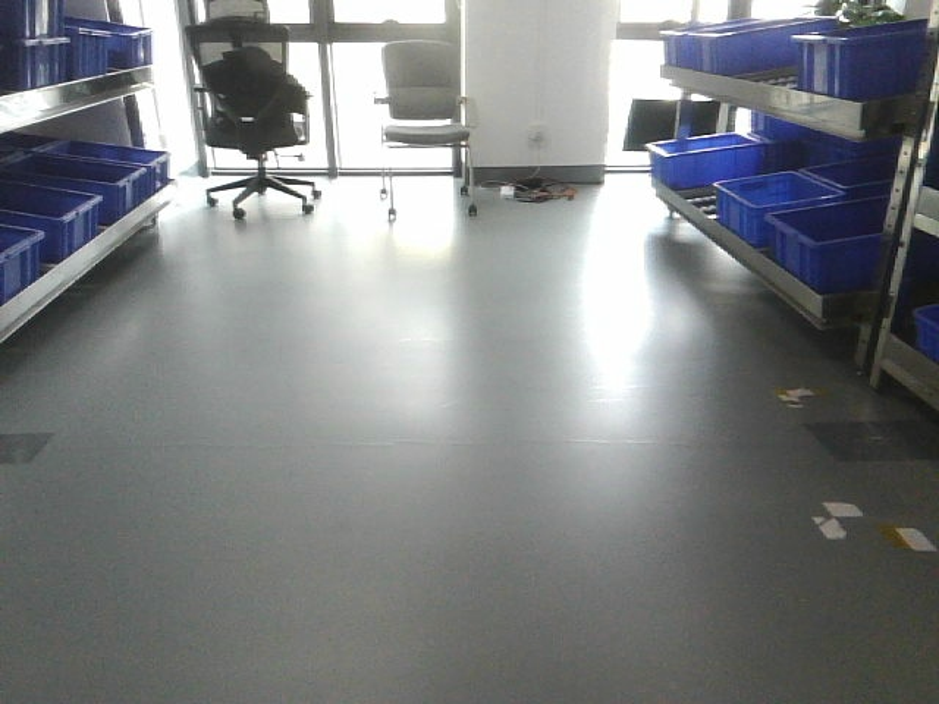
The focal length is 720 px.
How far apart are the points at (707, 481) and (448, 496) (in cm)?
59.5
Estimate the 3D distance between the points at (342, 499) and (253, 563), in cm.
25.1
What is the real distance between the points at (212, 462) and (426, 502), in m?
0.566
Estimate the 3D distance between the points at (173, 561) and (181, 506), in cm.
19.2
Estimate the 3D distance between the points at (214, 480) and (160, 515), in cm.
13.7
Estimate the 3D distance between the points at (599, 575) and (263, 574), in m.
0.644
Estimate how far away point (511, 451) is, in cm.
176.3
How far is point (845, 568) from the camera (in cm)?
136.9
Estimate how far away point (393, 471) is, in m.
1.695
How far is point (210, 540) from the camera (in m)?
1.465
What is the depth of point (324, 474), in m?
1.660
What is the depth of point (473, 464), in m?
1.720
